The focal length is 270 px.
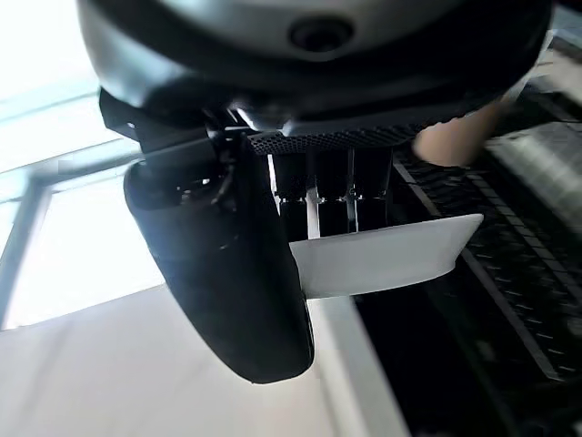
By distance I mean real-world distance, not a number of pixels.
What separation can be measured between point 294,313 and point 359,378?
9.82 inches

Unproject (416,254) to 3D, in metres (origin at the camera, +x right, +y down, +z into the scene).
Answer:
(0.054, 0.011, 0.116)

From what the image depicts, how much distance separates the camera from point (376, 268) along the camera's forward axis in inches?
4.47

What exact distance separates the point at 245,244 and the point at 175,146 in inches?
0.93

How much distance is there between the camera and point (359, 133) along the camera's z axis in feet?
0.29

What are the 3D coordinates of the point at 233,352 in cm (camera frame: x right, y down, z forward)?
(-1.6, 3.5, 7.6)

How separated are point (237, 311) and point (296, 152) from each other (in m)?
0.08

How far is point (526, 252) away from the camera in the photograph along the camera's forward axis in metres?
0.40

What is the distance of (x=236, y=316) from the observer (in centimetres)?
6.9

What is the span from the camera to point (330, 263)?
108 millimetres

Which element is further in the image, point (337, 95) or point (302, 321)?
point (302, 321)

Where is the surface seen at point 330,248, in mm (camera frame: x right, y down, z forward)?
(16, 8, 106)

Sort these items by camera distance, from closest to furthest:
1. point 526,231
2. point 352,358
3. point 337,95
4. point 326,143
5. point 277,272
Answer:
1. point 337,95
2. point 277,272
3. point 326,143
4. point 352,358
5. point 526,231

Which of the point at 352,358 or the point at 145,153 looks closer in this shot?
the point at 145,153

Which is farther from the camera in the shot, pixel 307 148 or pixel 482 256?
pixel 482 256

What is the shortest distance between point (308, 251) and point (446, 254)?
0.07m

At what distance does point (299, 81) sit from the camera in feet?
0.15

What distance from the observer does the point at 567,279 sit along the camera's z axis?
364mm

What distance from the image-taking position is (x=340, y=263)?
0.356 feet

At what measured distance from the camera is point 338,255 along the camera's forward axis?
107mm

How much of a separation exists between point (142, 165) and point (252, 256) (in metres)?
0.03

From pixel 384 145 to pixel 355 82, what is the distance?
0.06m

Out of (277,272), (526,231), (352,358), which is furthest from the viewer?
(526,231)
